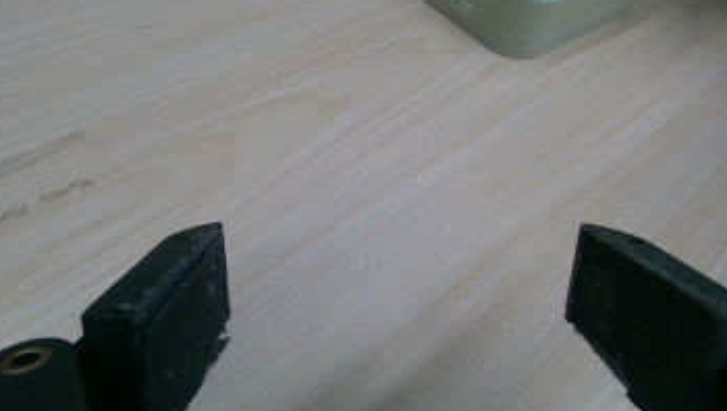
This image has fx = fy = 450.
Prompt: Estimate how far from the lens point (248, 133) is.
Response: About 19.5 cm.

Prompt: What's the depth of point (449, 92) in this frame?
Response: About 22.6 cm.

Prompt: depth from camera for point (383, 92)
Response: About 22.0 cm.

Prompt: How far is point (136, 316) from where the picture was taken?
Response: About 6.3 cm.

Prompt: Could you estimate how far point (109, 150) is from the camera?
Response: About 18.2 cm.

Prompt: Is point (397, 55) more than 10 cm from where the picture was taken?
Response: Yes.

Prompt: Point (82, 171) is how far from the camera?
Response: About 17.5 cm.

Prompt: Taking depth into account, what's the distance between point (449, 92) and point (248, 133)?
Response: About 10.1 cm.

